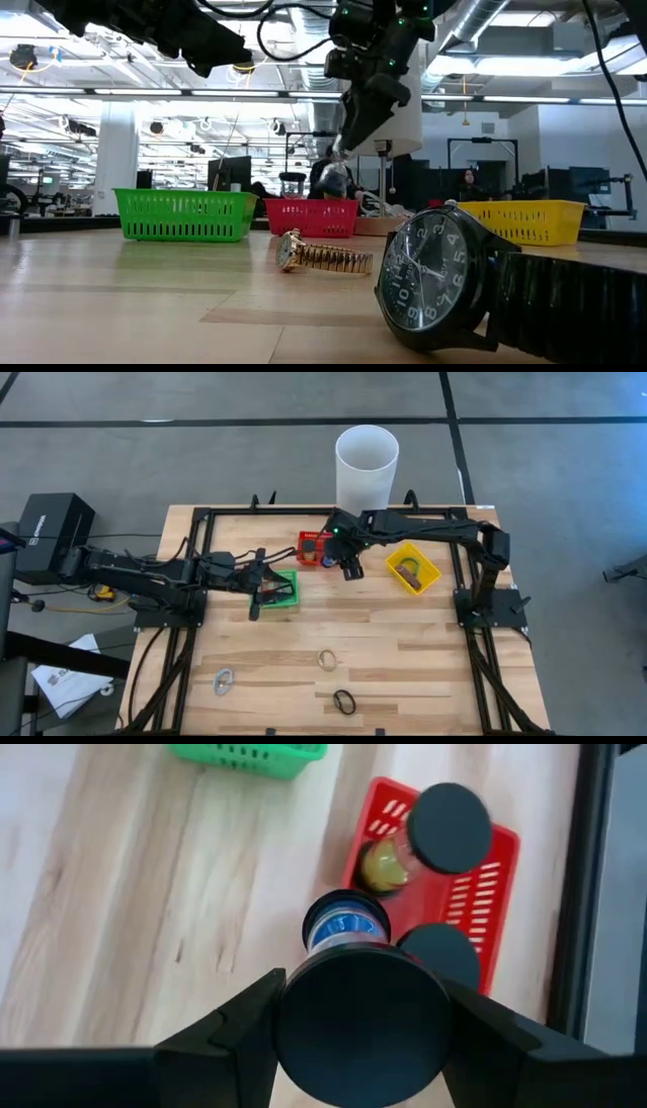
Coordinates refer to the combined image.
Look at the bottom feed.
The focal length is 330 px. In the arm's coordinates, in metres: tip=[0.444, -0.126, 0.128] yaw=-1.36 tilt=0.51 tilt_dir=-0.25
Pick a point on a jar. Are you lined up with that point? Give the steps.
Jar: at (363, 1032)
Where the gripper would land: (355, 983)
Offset right in the image ≈ -0.006 m, after correcting for the viewing angle (in raw pixels, the point is right of the landing spot)
Offset up in the image ≈ -0.010 m
Image right, in the arm's axes = (cos(yaw), sin(yaw)) = (cos(-1.36), sin(-1.36)) = (0.209, -0.978)
Image up, in the arm's axes = (-sin(yaw), cos(yaw)) = (0.978, 0.209)
Move = offset right · image right + offset up · image up = -0.006 · (0.209, -0.978) + (-0.010) · (0.978, 0.209) = (-0.011, 0.004) m
New position = tip + move = (0.444, -0.126) + (-0.011, 0.004) = (0.433, -0.122) m
Distance to move = √((-0.011)² + 0.004²) = 0.012 m
Lined up (within 0.02 m)? 0.012 < 0.02, so yes
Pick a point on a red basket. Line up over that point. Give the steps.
Red basket: at (496, 876)
Where the gripper would land: (355, 983)
Offset right in the image ≈ 0.136 m
Offset up in the image ≈ 0.066 m
Image right, in the arm's axes = (cos(yaw), sin(yaw)) = (cos(-1.36), sin(-1.36)) = (0.209, -0.978)
Image up, in the arm's axes = (-sin(yaw), cos(yaw)) = (0.978, 0.209)
Move = offset right · image right + offset up · image up = 0.136 · (0.209, -0.978) + 0.066 · (0.978, 0.209) = (0.093, -0.119) m
New position = tip + move = (0.444, -0.126) + (0.093, -0.119) = (0.537, -0.245) m
Distance to move = √(0.093² + (-0.119)²) = 0.151 m
Lined up before the move (within 0.02 m)? 0.151 ≥ 0.02, so no
